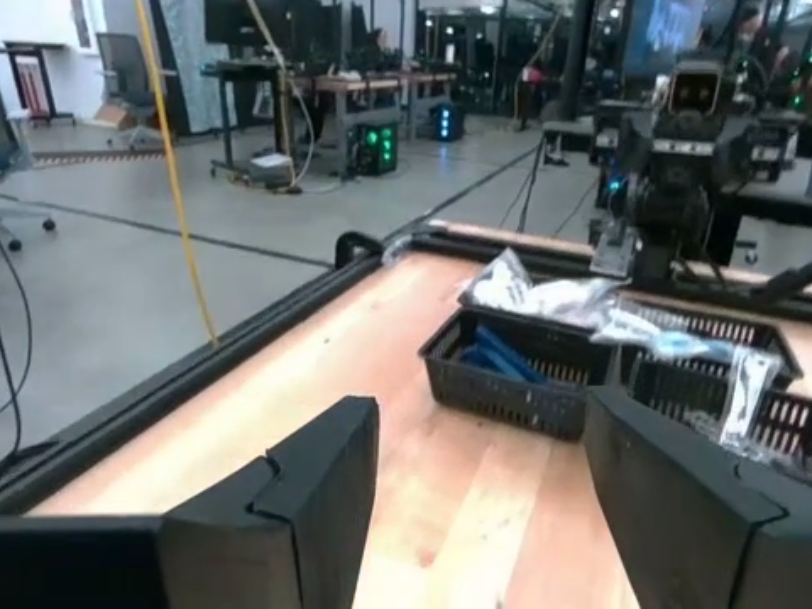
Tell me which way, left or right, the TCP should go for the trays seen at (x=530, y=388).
right
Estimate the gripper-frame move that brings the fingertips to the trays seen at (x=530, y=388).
6.8 cm to the right / 14.9 cm down / 28.6 cm forward
